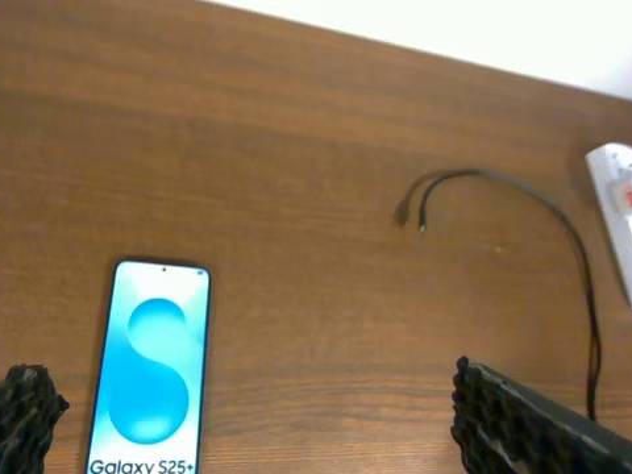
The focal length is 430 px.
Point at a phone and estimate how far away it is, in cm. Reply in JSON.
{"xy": [148, 402], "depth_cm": 30.5}
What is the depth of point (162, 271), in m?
0.339
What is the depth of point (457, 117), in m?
0.500
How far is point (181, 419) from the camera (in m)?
0.307
